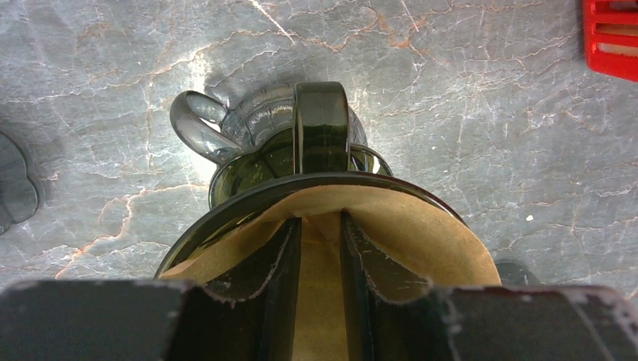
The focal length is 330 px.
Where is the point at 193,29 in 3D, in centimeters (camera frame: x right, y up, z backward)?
(-8.6, 10.0, -21.2)

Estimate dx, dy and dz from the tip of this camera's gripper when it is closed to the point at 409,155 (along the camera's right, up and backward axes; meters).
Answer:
(0.073, 0.040, -0.122)

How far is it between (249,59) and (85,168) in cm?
14.5

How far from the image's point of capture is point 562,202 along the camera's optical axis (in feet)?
1.040

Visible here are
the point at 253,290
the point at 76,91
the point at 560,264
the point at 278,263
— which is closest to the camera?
the point at 253,290

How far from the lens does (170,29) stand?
21.0 cm

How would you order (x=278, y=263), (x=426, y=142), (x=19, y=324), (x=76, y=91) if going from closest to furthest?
(x=19, y=324) → (x=278, y=263) → (x=76, y=91) → (x=426, y=142)

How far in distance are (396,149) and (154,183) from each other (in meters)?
0.193

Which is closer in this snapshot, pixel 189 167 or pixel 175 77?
pixel 175 77

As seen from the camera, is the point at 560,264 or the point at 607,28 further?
the point at 560,264

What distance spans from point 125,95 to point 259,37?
0.101 metres

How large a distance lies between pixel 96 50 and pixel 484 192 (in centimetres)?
32.3

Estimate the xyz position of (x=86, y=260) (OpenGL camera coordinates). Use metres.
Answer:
(-0.197, -0.066, -0.266)

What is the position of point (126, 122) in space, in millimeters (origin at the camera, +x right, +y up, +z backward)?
(-140, 41, -229)

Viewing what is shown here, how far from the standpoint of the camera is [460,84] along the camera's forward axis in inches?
9.98

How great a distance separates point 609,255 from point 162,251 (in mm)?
460

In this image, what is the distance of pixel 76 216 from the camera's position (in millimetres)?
250

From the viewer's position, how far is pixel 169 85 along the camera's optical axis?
0.223 m

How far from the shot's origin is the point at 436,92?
25.3 cm

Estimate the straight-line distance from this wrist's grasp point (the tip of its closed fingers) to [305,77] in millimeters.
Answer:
127

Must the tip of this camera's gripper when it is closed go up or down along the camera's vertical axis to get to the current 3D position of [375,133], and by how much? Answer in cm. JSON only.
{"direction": "up", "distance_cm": 5.7}

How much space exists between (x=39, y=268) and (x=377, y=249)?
30.2cm

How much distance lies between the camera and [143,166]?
0.796ft

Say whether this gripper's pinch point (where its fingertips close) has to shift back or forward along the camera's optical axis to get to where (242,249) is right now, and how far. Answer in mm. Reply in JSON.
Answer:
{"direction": "back", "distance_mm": 37}

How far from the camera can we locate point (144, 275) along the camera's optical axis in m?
0.280

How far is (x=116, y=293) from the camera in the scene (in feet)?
0.107

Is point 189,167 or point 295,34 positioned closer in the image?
point 295,34
